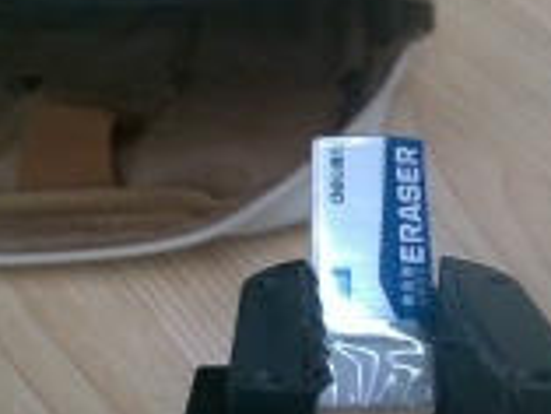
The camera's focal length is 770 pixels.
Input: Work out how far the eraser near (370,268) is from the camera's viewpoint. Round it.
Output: Seen from the camera, the eraser near (370,268) lies at a depth of 9 cm.
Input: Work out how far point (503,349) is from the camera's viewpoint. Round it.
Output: Seen from the camera, point (503,349) lies at a depth of 8 cm.
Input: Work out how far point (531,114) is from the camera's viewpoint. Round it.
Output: Seen from the camera, point (531,114) lies at a depth of 19 cm.
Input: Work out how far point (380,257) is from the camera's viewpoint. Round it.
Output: Seen from the camera, point (380,257) lies at a depth of 9 cm.
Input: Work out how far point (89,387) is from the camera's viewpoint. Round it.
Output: Seen from the camera, point (89,387) lies at a depth of 16 cm.
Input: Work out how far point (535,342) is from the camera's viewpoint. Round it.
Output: Seen from the camera, point (535,342) lies at a depth of 8 cm.
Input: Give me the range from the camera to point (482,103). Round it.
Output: By my estimate, point (482,103) is 19 cm from the camera.
